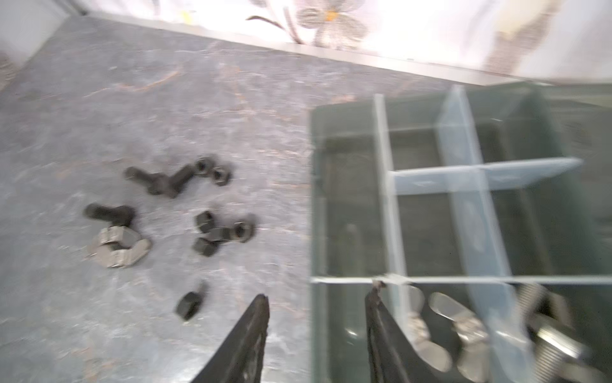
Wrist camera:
Prompt: what's the side-to-side gap from the fingers to the black nut located at [188, 306]
Response: 11.5 centimeters left

Prompt: To get my fingers lined up with the black bolt located at [120, 216], which way and how far do I move sideways?
Response: 22.2 centimeters left

Prompt: Quick check: fingertips to the black nut located at [188, 306], along the approach axis, how far?
Response: 7.0 centimeters

